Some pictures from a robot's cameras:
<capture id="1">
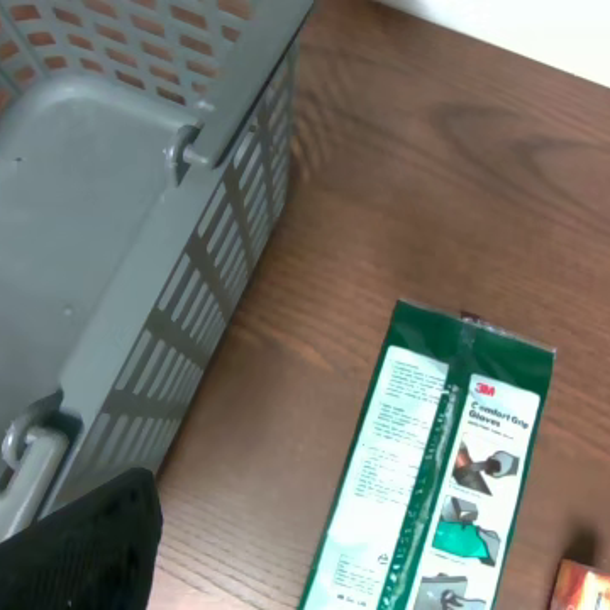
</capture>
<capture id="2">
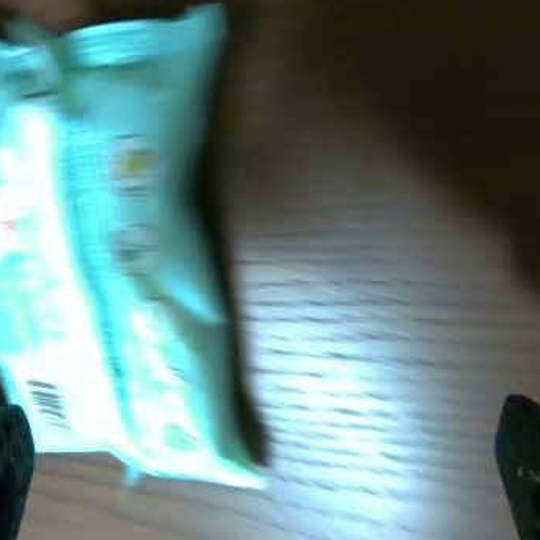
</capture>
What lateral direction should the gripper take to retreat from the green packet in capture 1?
Left
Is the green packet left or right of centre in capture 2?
Left
